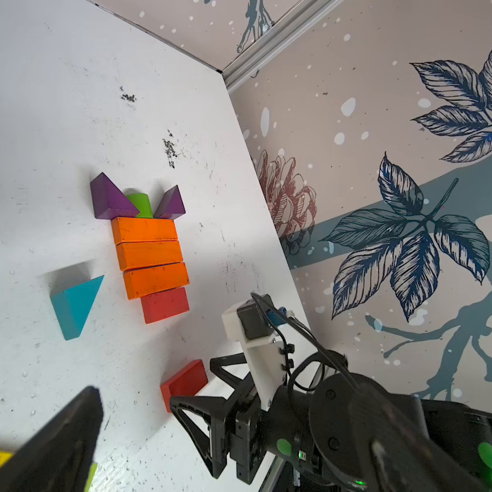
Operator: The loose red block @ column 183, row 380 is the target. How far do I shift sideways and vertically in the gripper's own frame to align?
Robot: It's 5.0 cm to the left and 20.0 cm down in the gripper's frame.
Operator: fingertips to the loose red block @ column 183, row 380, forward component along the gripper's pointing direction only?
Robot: The loose red block @ column 183, row 380 is 16.1 cm ahead.
